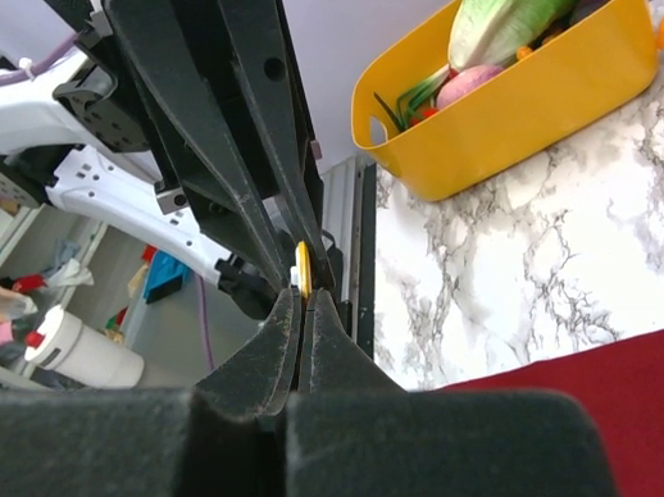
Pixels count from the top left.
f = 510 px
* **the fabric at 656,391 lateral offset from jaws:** right 22cm
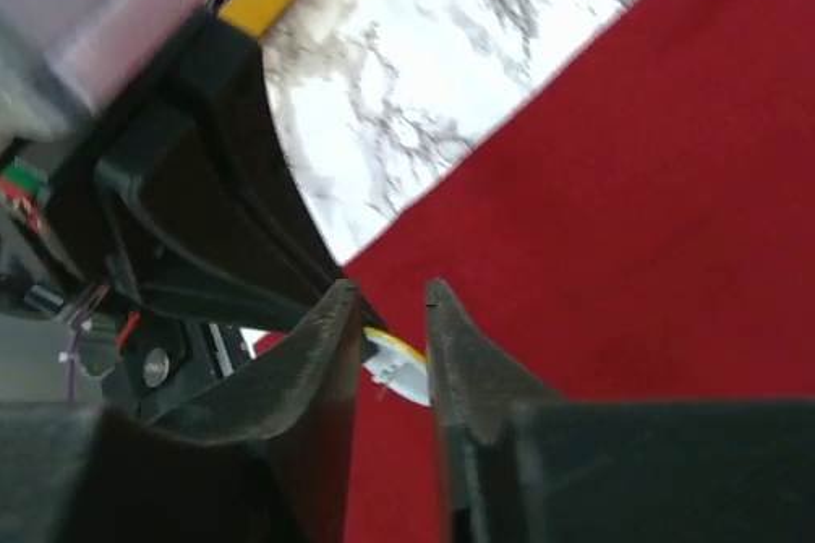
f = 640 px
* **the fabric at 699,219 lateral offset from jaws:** right 15cm
